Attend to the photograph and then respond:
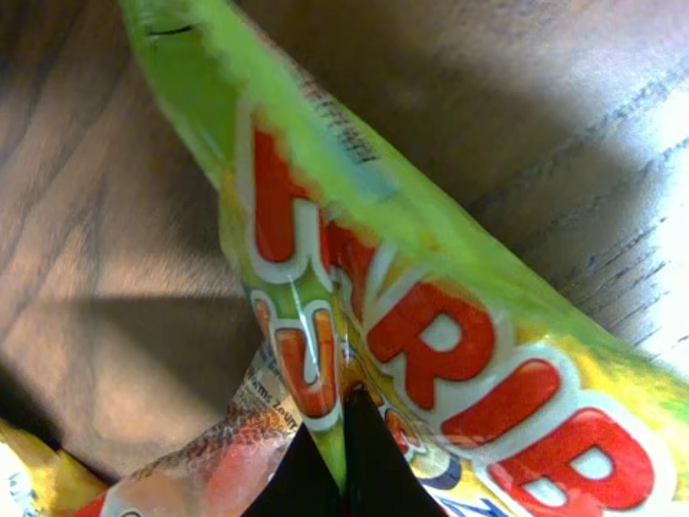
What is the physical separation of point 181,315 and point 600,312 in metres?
0.10

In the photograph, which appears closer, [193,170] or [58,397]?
[193,170]

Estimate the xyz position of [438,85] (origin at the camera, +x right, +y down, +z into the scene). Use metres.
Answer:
(0.017, -0.032, 0.086)

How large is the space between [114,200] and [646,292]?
12.3 centimetres

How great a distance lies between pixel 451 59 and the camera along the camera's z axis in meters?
0.08

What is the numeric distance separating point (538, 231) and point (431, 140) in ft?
0.10

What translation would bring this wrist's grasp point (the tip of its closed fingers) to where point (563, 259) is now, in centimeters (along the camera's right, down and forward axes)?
(4.7, -3.4, 0.3)

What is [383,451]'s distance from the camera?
0.229 ft

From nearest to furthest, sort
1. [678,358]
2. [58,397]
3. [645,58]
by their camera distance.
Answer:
[645,58], [678,358], [58,397]

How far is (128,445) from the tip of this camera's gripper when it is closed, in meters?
0.10

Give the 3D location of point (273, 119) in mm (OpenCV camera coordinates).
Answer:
(-13, -25, 83)

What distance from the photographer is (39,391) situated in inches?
6.16

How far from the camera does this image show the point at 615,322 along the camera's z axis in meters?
0.10

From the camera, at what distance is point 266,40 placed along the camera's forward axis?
8.7 cm

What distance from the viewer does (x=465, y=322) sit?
0.09 meters

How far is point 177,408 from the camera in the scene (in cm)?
14.7

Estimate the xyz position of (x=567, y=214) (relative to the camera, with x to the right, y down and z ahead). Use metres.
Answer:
(0.045, -0.009, 0.093)

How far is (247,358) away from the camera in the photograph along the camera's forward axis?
0.428 feet

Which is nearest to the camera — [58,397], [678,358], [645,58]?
[645,58]

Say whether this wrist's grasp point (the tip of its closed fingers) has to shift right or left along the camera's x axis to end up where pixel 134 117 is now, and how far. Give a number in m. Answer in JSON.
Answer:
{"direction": "left", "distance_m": 0.045}

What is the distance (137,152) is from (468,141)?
0.07m

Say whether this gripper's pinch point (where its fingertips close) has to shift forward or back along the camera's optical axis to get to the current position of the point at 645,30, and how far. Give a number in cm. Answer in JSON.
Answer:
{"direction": "back", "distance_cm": 1.8}

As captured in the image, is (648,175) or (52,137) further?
(52,137)

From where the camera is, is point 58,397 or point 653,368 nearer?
point 653,368

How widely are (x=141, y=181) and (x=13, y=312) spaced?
70 mm

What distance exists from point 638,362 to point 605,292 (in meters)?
0.02

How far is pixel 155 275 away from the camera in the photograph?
4.81 inches
